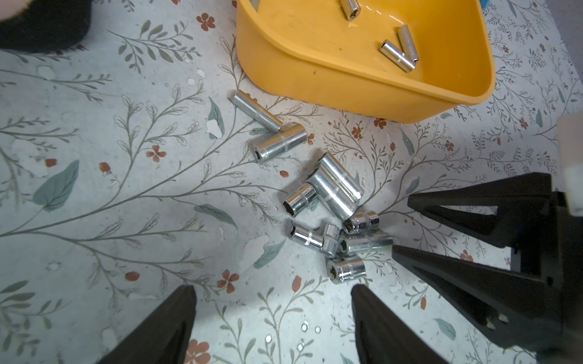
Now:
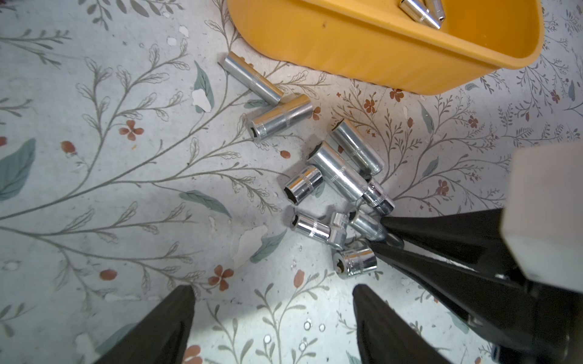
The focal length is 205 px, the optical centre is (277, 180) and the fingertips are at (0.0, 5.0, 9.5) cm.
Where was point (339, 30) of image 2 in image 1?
[326, 76]
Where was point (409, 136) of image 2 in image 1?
[392, 159]
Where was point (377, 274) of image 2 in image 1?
[366, 281]
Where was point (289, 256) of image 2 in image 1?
[288, 263]
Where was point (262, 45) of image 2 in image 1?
[264, 84]
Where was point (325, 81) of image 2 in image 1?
[318, 112]
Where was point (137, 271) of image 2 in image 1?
[156, 273]
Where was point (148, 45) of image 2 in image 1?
[171, 85]
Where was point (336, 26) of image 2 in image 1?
[324, 73]
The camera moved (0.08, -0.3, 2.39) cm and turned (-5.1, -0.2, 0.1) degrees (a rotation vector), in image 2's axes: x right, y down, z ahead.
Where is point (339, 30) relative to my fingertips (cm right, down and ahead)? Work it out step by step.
In image 1: (326, 76)
Lens distortion: small
With the camera's turn undone = (326, 76) rotated by (5.1, 0.2, -0.1) degrees = (329, 52)
Shift in y = 52 - 30 = 22 px
Pixels from centre = 52 - 180 = -128 px
Depth = (focal length * move down - pixels from centre * move ahead) / shift = (205 * (-0.3) - (-128) * 2.39) / 22 = (-61.5 - (-305.92)) / 22 = 244.42 / 22 = 11.1 cm
Right of the camera ≈ 3.4 cm
Down from the camera ≈ -7.7 cm
Offset = (right, down, depth) - fingertips = (3.4, -7.7, 11.1) - (0.0, 5.0, 9.5) = (3.4, -12.7, 1.6) cm
Between the fingers? no
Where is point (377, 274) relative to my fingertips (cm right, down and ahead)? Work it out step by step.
In image 1: (366, 281)
Lens distortion: small
With the camera's turn undone = (366, 281) rotated by (5.1, 0.2, -0.1) degrees = (364, 259)
Shift in y = 259 - 274 = -15 px
Pixels from centre = 259 - 180 = 79 px
Depth = (focal length * move down - pixels from centre * move ahead) / shift = (205 * (-0.3) - 79 * 2.39) / (-15) = (-61.5 - 188.81) / (-15) = -250.31 / (-15) = 16.7 cm
Right of the camera ≈ 8.2 cm
Down from the camera ≈ 7.3 cm
Offset = (right, down, depth) - fingertips = (8.2, 7.3, 16.7) - (0.0, 5.0, 9.5) = (8.2, 2.3, 7.2) cm
Between the fingers? no
